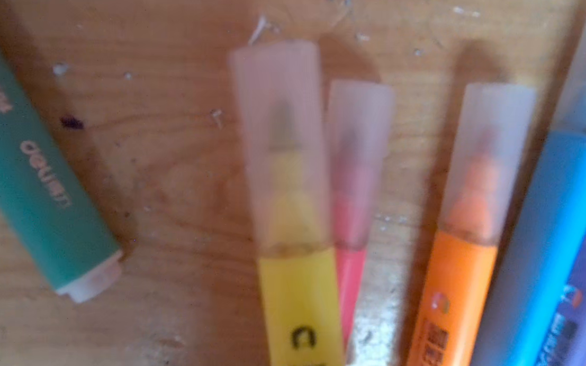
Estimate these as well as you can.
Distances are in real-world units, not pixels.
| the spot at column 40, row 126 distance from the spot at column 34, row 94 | 0.9cm |
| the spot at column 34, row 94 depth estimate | 8.6cm |
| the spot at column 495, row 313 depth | 9.3cm |
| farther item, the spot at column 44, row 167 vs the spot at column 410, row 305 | the spot at column 410, row 305 |
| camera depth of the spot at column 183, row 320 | 9.8cm |
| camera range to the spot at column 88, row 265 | 8.1cm |
